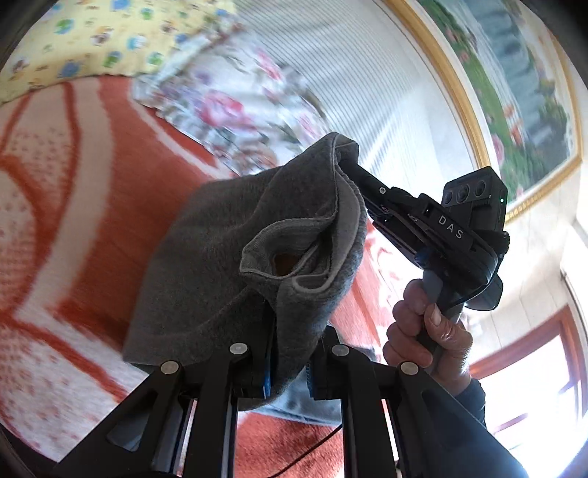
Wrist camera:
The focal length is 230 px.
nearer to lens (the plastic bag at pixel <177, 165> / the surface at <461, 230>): Not found.
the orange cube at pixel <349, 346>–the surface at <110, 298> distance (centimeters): Not found.
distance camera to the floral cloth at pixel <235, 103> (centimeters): 33
